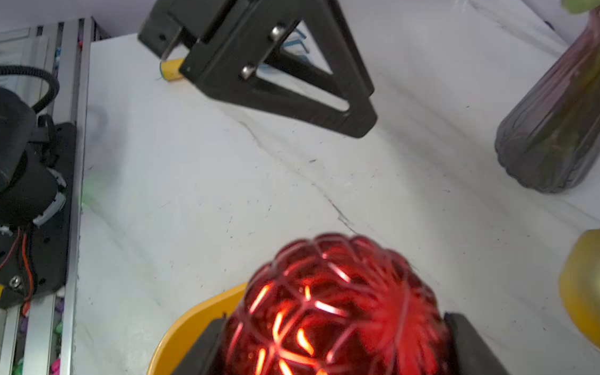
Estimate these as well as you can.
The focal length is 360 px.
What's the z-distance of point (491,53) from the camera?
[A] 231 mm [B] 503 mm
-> [B] 503 mm
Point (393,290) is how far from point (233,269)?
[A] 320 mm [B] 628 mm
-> [A] 320 mm
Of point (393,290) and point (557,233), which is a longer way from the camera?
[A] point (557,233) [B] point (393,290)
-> [A] point (557,233)
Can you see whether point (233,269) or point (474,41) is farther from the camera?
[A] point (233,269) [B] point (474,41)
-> [B] point (474,41)
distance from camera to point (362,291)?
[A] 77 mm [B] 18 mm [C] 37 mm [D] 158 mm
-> [A] 77 mm
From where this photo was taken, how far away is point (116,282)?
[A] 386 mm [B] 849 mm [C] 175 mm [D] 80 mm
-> [A] 386 mm
